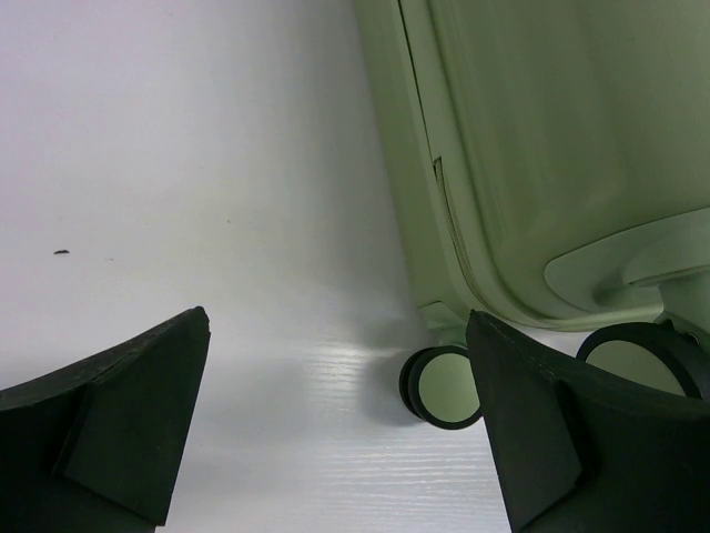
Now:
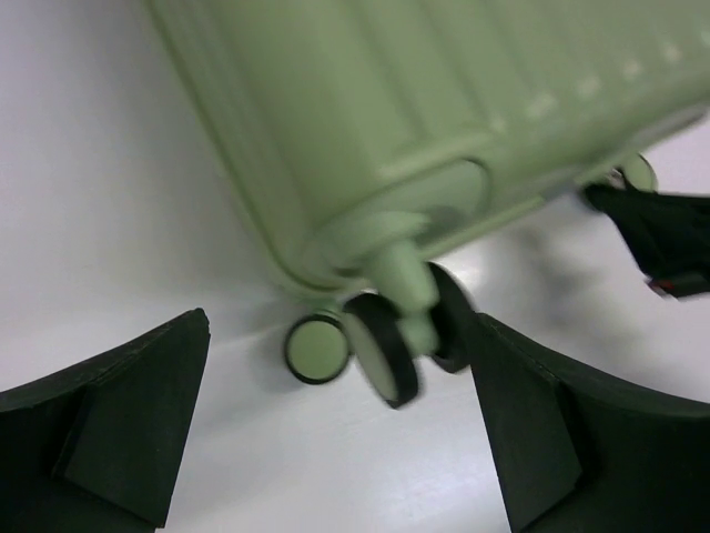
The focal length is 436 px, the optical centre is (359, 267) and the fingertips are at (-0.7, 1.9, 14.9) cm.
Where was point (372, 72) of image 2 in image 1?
out of view
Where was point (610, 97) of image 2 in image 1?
out of view
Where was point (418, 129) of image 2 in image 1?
out of view
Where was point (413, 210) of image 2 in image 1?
out of view
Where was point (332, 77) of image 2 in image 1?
out of view
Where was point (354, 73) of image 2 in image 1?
out of view
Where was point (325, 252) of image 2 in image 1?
[623, 258]
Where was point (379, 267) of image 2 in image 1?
[700, 290]
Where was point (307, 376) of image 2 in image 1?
[434, 415]
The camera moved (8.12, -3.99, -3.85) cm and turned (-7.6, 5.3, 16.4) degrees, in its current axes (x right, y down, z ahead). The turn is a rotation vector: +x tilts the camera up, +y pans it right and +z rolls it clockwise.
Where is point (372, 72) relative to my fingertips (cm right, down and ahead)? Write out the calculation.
Match in image 1: out of view, so can't triangulate
Depth ≈ 17.0 cm
Right of the camera = (x − centre x) × depth ÷ focal length = (372 − 359) × 17.0 ÷ 436 = 0.5 cm
Down from the camera = (y − centre y) × depth ÷ focal length = (72 − 267) × 17.0 ÷ 436 = -7.6 cm
From the fingertips = (right, down, depth) − fingertips = (0.5, -7.6, 17.0) − (-0.7, 1.9, 14.9) = (1.2, -9.5, 2.1) cm
Would closing now pinch that exact spot? no
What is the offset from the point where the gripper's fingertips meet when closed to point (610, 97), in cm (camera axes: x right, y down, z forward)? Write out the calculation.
Match in image 1: out of view, so can't triangulate
Depth ≈ 20.6 cm
Right of the camera ≈ 12.0 cm
Down from the camera ≈ -8.1 cm
From the fingertips = (right, down, depth) − fingertips = (12.0, -8.1, 20.6) − (-0.7, 1.9, 14.9) = (12.7, -10.0, 5.7) cm
Would closing now pinch that exact spot? no
